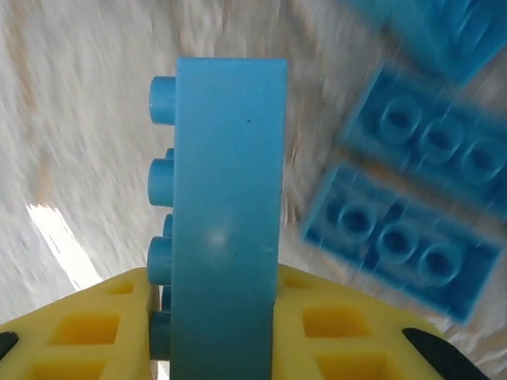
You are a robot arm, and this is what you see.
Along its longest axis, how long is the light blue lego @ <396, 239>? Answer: around 6.4 centimetres
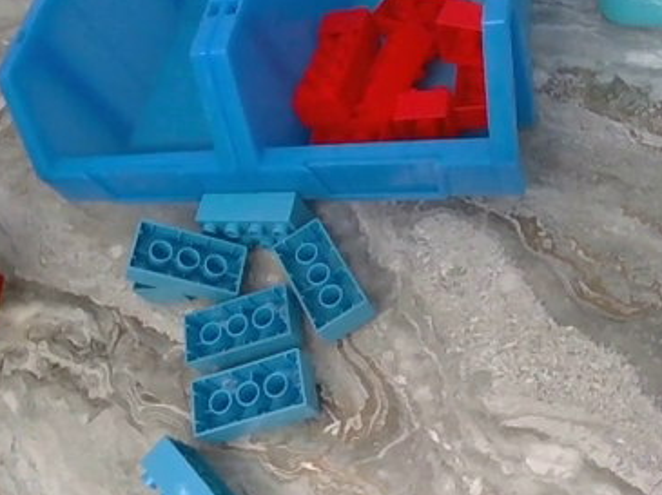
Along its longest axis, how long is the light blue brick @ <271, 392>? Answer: around 6.7 centimetres
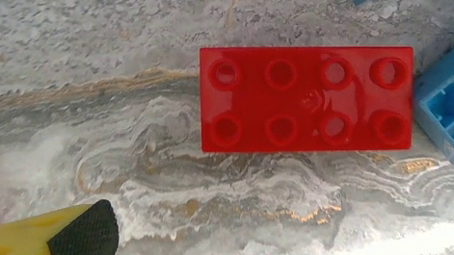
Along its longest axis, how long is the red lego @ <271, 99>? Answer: around 6.2 centimetres
